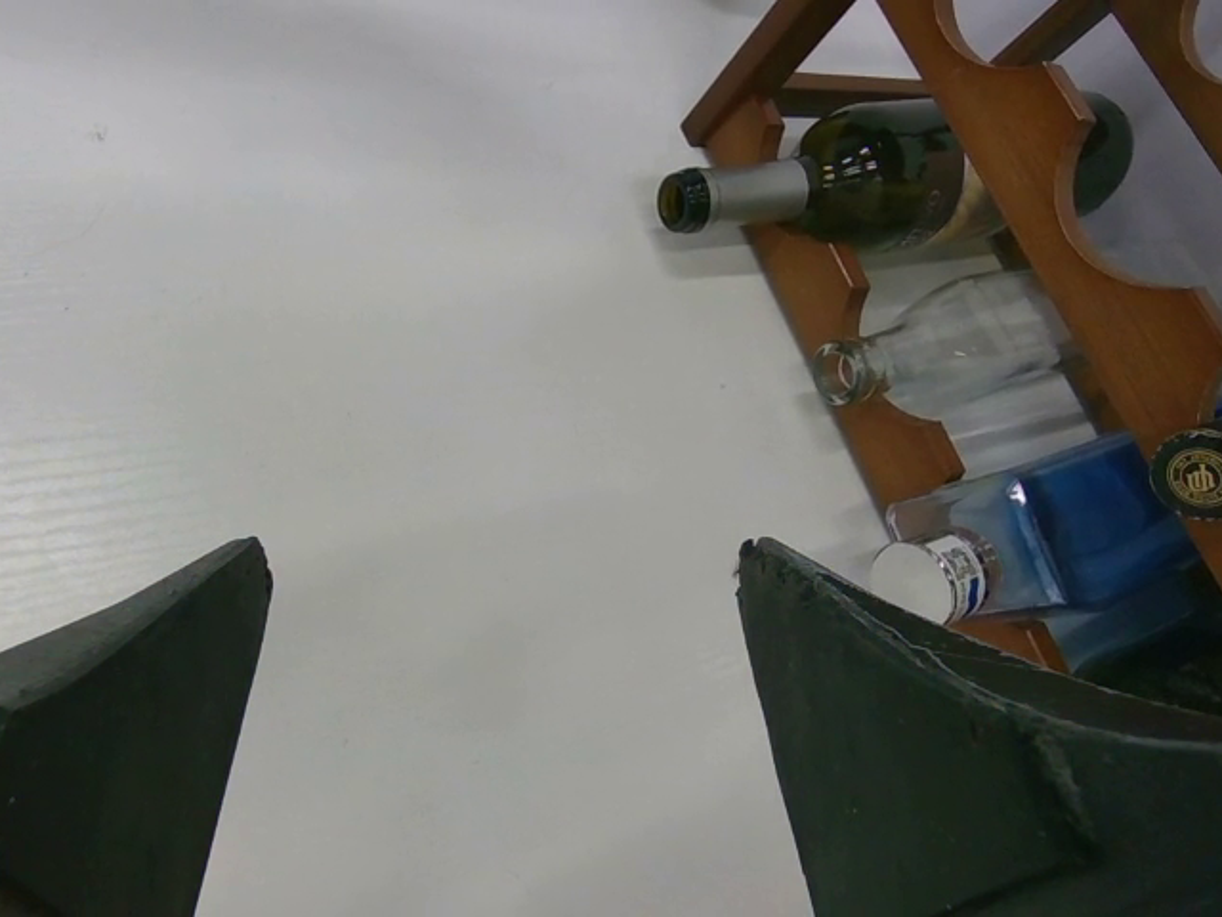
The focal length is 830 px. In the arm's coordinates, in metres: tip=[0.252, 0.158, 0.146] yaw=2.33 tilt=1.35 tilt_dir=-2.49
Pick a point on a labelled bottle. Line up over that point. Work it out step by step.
Labelled bottle: at (1051, 535)
Where the gripper would land: (329, 681)
Offset right in the picture ≈ 0.234 m
Offset up in the picture ≈ 0.052 m
Picture right, in the arm's axes = (cos(yaw), sin(yaw)) = (cos(2.33), sin(2.33)) = (-0.688, 0.725)
Picture up, in the arm's axes = (-sin(yaw), cos(yaw)) = (-0.725, -0.688)
Move = offset right × picture right + offset up × picture up = 0.234 × (-0.688, 0.725) + 0.052 × (-0.725, -0.688) = (-0.199, 0.134) m
Goal = tip + move = (0.252, 0.158) + (-0.199, 0.134) = (0.053, 0.292) m
Length of the move = √((-0.199)² + 0.134²) = 0.240 m
Lined up already (within 0.02 m)? 0.240 ≥ 0.02, so no
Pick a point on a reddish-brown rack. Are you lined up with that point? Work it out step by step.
Reddish-brown rack: at (1158, 342)
Where the gripper would land: (329, 681)
Offset right in the picture ≈ 0.242 m
Offset up in the picture ≈ 0.107 m
Picture right, in the arm's axes = (cos(yaw), sin(yaw)) = (cos(2.33), sin(2.33)) = (-0.688, 0.725)
Picture up, in the arm's axes = (-sin(yaw), cos(yaw)) = (-0.725, -0.688)
Move = offset right × picture right + offset up × picture up = 0.242 × (-0.688, 0.725) + 0.107 × (-0.725, -0.688) = (-0.244, 0.102) m
Goal = tip + move = (0.252, 0.158) + (-0.244, 0.102) = (0.008, 0.260) m
Length of the move = √((-0.244)² + 0.102²) = 0.264 m
Lined up (within 0.02 m)? 0.264 ≥ 0.02, so no
